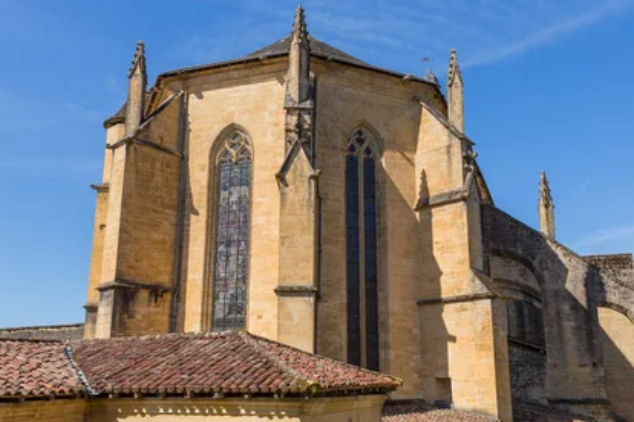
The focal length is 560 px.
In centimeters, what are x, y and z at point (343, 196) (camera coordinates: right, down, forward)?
(78, -41, 1593)

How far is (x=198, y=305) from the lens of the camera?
15288mm

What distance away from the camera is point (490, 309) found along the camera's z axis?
14.7 metres

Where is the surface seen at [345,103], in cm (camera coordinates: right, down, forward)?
(86, -321, 1668)

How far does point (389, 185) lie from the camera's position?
16.7 m

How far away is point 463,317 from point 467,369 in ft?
4.62

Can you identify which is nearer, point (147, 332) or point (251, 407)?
point (251, 407)

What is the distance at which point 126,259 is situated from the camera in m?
14.9

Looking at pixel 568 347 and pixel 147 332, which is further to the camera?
pixel 568 347

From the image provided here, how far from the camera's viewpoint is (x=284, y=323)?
43.1ft

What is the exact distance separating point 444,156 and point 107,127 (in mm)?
13059

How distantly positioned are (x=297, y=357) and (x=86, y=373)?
132 inches

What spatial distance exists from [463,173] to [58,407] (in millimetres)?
11993

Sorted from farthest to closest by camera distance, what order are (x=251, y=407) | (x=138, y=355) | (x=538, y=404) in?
1. (x=538, y=404)
2. (x=138, y=355)
3. (x=251, y=407)

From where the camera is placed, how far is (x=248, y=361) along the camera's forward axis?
28.2 ft

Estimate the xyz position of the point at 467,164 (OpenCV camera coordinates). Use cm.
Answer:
(458, -142, 1664)

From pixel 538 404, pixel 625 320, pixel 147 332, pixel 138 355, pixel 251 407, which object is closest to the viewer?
pixel 251 407

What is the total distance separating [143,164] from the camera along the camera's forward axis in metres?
15.7

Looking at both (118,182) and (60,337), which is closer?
(118,182)

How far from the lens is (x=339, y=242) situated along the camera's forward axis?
15466 mm

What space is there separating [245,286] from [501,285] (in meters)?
11.0

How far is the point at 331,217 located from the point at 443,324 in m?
4.42

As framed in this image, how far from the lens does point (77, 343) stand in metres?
10.7
